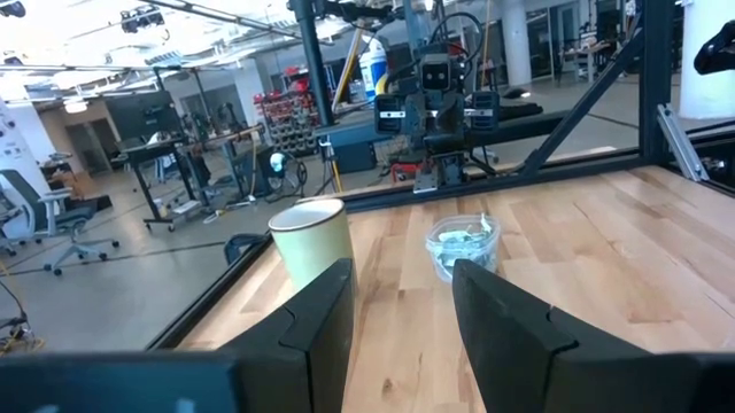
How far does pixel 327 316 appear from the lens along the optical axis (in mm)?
70

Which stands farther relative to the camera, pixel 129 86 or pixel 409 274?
pixel 129 86

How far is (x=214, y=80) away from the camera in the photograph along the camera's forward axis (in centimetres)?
367.6

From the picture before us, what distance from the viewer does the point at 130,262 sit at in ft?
9.070

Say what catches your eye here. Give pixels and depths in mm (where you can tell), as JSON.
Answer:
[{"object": "smaller squarish cup", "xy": [463, 244]}, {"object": "handle", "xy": [316, 235], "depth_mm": 396}]

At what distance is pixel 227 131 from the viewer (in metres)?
3.760

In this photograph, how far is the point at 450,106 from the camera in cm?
51.2

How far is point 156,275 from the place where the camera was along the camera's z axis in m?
2.456

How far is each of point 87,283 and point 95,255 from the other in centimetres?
57.6

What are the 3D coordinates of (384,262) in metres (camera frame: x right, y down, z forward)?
(0.015, 0.060, 0.432)

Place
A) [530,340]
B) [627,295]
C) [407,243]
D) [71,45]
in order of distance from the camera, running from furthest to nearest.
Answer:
[71,45] > [407,243] > [627,295] > [530,340]

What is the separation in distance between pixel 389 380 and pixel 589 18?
12.414ft

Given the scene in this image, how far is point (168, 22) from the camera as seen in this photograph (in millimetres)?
3504

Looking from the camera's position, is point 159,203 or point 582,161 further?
point 159,203

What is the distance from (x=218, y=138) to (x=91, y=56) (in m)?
1.489

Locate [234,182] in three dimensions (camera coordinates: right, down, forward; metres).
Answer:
(-1.289, -0.256, 3.518)

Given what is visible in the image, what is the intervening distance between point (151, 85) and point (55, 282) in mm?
2074

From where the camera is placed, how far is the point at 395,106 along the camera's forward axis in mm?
534
